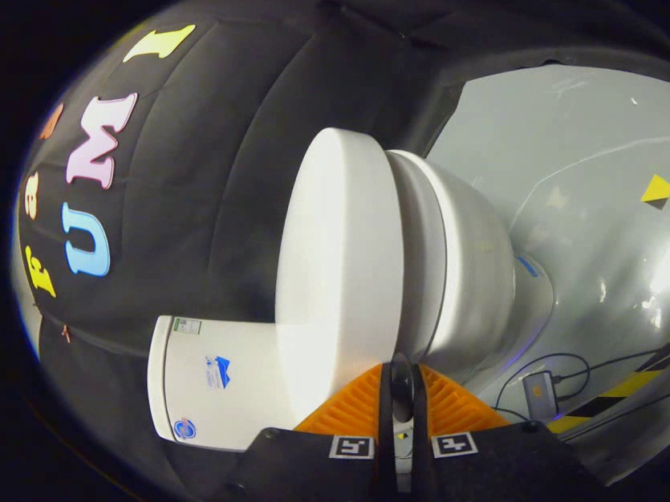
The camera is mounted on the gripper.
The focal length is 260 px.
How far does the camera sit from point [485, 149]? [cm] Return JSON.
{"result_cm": 54.9}
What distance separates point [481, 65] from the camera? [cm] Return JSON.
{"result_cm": 54.2}
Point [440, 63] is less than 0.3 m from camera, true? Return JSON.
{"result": false}
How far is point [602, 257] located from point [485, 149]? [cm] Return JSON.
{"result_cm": 44.9}
